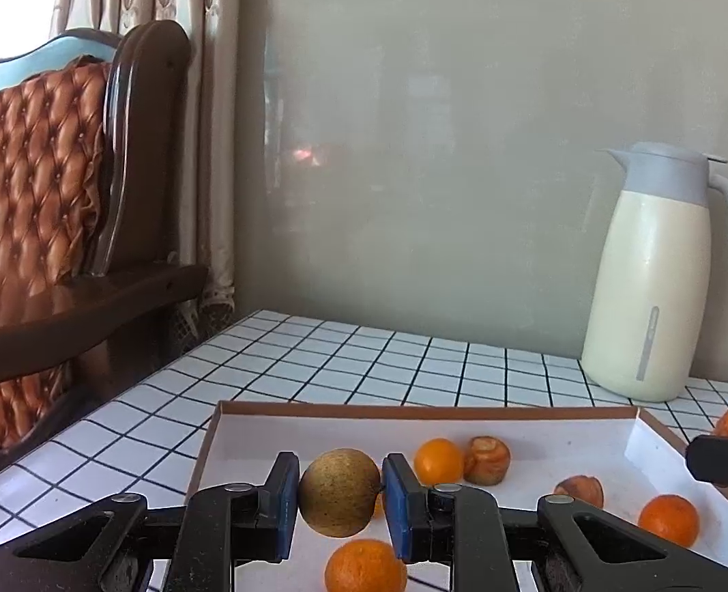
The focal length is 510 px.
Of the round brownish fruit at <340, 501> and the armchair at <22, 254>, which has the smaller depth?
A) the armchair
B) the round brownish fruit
B)
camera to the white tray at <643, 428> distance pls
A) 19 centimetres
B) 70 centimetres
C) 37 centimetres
C)
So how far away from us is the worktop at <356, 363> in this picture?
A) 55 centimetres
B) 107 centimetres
A)
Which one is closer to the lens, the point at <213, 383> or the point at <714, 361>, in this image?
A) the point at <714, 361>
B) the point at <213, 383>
B)
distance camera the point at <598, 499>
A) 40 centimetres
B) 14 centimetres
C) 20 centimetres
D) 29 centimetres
D)
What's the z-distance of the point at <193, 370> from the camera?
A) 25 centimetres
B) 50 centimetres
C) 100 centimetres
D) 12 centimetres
B)
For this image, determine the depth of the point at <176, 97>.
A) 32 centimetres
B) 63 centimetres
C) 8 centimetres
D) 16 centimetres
B)
